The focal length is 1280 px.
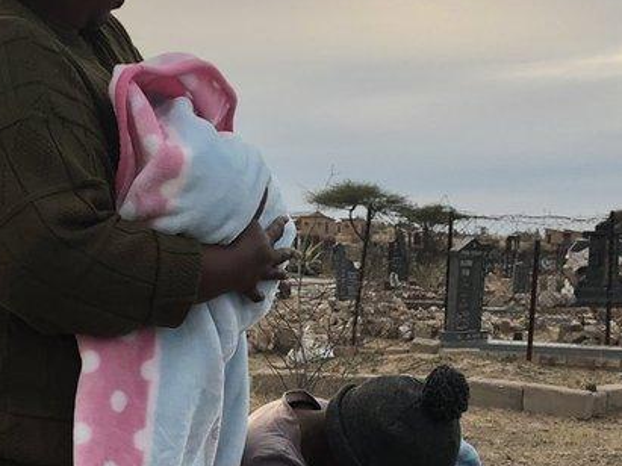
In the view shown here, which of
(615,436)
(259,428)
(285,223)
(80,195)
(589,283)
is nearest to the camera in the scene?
(80,195)

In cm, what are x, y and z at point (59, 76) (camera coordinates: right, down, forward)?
(-31, -20, 160)

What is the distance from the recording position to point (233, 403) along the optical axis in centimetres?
185

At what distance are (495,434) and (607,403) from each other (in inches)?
69.0

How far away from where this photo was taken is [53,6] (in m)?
1.74

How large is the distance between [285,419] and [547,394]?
870 cm

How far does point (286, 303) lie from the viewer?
1152 cm

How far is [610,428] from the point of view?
10.1 meters

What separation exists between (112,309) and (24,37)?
1.17 feet

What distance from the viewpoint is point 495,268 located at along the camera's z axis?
37.5 meters

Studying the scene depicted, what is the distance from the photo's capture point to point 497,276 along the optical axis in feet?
118

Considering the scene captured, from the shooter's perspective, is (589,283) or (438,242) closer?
(589,283)

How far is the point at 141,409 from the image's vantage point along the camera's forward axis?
64.0 inches

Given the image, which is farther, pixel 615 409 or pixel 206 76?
pixel 615 409

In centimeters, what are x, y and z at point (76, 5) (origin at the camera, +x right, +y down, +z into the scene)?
(-32, -31, 174)

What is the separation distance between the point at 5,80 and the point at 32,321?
295mm

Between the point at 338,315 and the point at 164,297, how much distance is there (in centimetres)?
1838

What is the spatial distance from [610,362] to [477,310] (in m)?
2.36

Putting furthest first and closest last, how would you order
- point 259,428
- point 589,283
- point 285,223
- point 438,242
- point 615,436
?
point 438,242 > point 589,283 > point 615,436 > point 259,428 > point 285,223

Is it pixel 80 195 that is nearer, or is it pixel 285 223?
pixel 80 195

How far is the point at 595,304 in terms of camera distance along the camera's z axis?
23527 mm

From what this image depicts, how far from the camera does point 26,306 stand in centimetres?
154

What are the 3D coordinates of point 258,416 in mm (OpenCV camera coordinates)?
(-97, 337, 2342)
